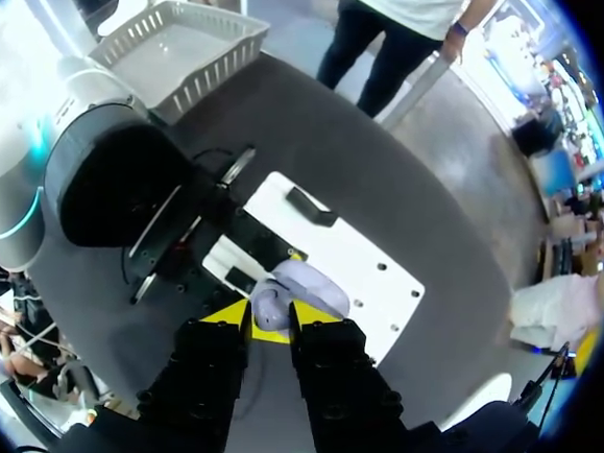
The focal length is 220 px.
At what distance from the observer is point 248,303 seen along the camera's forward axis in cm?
10.6

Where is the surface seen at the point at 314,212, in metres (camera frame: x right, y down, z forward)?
(0.015, -0.017, 0.269)

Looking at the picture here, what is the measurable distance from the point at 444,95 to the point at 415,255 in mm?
1856

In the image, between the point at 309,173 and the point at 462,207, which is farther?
the point at 462,207

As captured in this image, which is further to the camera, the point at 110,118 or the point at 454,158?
the point at 454,158

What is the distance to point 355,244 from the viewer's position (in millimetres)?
289

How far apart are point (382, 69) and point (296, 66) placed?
69.4 centimetres

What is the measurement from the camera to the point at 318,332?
8.3 cm

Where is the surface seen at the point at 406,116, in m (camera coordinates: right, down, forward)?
(0.703, -0.711, 1.208)

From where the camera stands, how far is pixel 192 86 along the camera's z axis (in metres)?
0.23

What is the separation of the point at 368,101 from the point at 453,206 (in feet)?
2.35

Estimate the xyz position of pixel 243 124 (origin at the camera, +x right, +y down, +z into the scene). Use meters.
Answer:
(-0.082, -0.147, 0.287)

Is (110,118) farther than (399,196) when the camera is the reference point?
No

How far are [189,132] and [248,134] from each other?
0.297 ft

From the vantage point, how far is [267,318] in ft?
0.33

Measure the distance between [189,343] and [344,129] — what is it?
0.33 metres

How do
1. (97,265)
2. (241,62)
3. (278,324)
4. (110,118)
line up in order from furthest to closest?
1. (241,62)
2. (97,265)
3. (278,324)
4. (110,118)

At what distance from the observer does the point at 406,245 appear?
30.8 cm

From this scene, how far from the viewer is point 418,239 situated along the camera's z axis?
31.3 centimetres

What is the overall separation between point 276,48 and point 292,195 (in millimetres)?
1406

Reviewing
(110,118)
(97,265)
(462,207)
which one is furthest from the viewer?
(462,207)

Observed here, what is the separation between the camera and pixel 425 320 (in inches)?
11.80

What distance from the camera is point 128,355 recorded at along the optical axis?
0.21 meters
